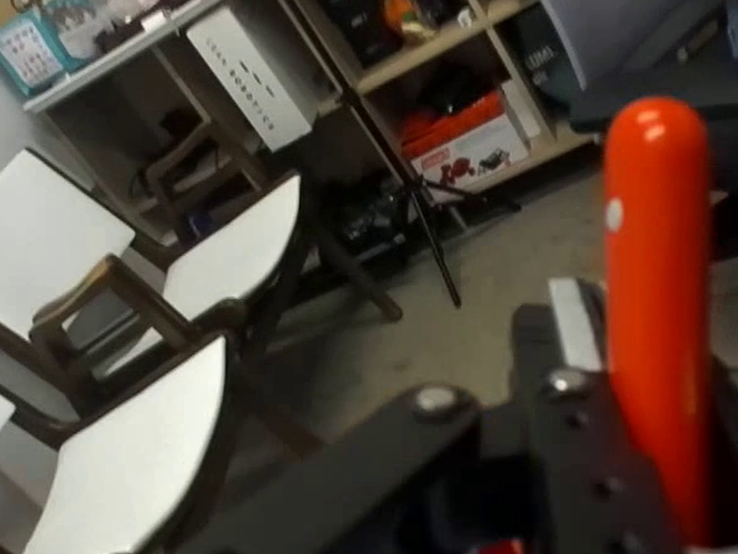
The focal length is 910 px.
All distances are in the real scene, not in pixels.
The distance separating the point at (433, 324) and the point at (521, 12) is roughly 0.78 meters.
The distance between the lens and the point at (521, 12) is 2.15 meters.
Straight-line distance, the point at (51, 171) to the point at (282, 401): 0.80 meters.
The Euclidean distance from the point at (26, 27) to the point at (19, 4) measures 0.20 meters.
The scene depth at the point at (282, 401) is 2.34 meters.
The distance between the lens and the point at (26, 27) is 2.26 meters.
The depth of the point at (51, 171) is 2.25 meters.
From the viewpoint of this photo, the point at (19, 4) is 2.41 meters away.
